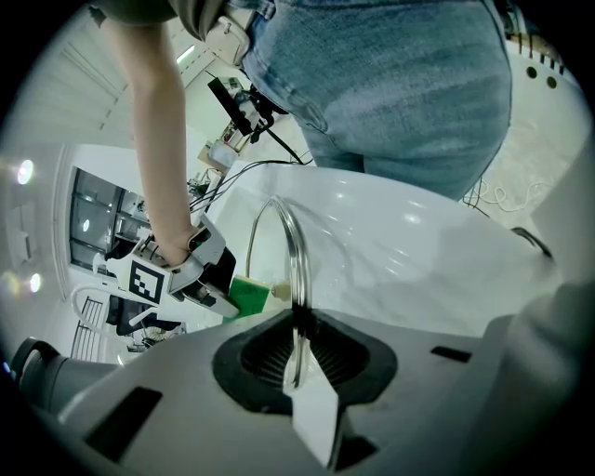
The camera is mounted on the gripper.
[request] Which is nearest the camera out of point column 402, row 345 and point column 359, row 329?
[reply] point column 402, row 345
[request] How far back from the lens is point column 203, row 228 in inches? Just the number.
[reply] 6.9
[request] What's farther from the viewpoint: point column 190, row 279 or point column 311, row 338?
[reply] point column 190, row 279
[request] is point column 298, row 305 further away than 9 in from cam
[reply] no
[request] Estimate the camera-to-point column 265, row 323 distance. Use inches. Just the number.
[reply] 3.1
